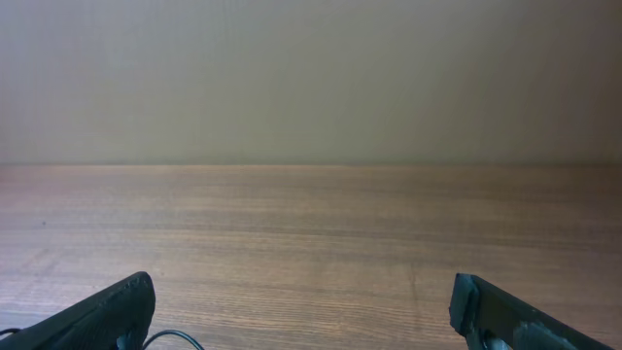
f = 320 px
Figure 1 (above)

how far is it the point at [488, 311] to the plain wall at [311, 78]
approx. 0.542 metres
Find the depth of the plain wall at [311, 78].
approx. 0.578 metres
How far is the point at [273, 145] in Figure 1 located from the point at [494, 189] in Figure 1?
approx. 0.405 metres
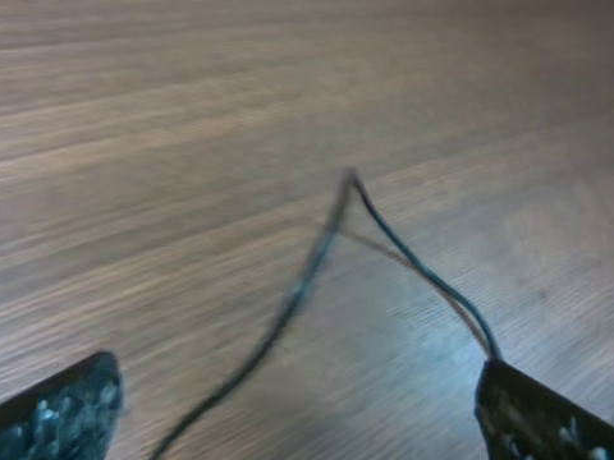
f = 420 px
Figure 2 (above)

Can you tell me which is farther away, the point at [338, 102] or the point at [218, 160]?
the point at [338, 102]
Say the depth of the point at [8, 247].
approx. 0.169 metres
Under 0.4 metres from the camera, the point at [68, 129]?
yes
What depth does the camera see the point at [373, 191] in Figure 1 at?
approx. 0.523 metres
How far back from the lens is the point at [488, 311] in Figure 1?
approx. 0.080 metres
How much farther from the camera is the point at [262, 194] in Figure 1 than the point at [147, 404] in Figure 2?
0.377 metres
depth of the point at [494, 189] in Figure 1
approx. 0.510 metres
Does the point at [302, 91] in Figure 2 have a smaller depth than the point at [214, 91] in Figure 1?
yes
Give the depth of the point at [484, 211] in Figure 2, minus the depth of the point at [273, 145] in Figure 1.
-0.395 metres
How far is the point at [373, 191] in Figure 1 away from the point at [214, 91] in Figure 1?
approx. 0.357 metres
